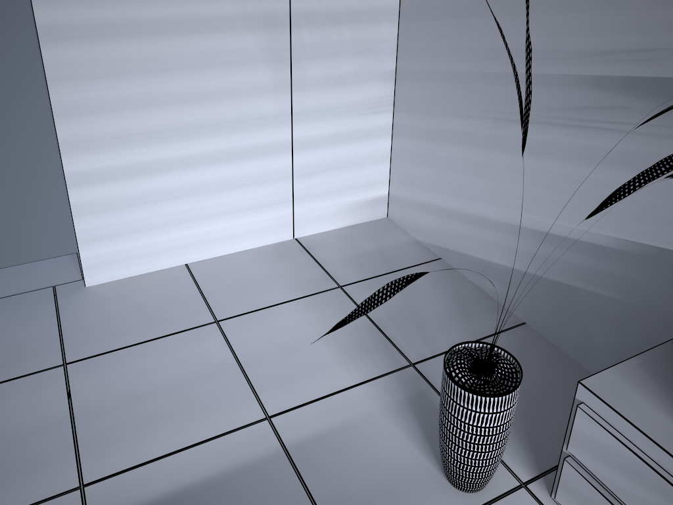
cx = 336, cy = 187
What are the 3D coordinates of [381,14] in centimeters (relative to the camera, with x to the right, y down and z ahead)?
(23, -87, 292)

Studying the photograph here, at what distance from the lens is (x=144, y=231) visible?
2754mm

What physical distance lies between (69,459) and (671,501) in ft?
5.60

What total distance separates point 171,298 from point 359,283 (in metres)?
0.88

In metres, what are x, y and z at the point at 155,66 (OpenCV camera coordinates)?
(-0.78, -0.52, 2.50)

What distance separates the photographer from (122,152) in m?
2.57

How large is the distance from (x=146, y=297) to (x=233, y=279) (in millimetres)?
406

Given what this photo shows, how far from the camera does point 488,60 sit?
2445 millimetres

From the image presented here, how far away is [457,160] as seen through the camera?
9.02 ft

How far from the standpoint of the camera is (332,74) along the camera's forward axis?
2912 mm

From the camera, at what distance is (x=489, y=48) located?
2.42 metres

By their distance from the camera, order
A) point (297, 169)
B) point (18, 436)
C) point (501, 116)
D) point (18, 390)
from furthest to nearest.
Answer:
1. point (297, 169)
2. point (501, 116)
3. point (18, 390)
4. point (18, 436)

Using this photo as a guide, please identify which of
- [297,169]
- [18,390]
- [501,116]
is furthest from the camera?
[297,169]

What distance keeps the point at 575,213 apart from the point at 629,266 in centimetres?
27

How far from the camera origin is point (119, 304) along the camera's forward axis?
8.52ft

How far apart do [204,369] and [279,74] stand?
4.52ft

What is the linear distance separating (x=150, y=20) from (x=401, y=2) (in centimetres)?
124

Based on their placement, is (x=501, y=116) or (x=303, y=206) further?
(x=303, y=206)

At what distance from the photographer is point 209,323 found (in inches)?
98.0

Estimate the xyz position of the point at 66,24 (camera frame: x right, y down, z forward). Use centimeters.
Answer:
(-106, -64, 228)

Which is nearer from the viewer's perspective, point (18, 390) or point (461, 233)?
point (18, 390)

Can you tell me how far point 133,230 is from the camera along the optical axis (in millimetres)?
2725
